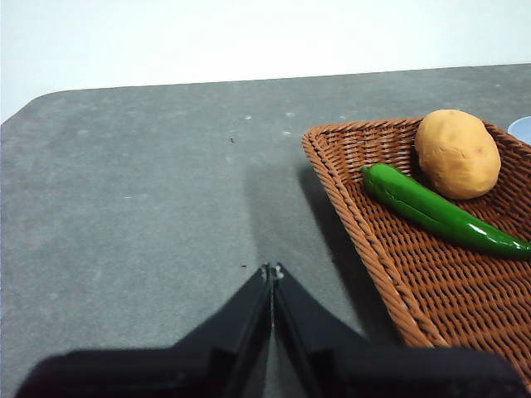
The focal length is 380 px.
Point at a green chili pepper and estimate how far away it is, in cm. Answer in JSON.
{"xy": [417, 203], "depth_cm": 31.4}
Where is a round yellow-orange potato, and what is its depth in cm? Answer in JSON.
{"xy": [456, 148], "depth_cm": 33.2}
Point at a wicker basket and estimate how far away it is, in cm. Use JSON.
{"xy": [449, 294], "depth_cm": 26.0}
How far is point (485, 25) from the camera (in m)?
0.748
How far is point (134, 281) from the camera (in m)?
0.294
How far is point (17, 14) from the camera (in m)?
0.629
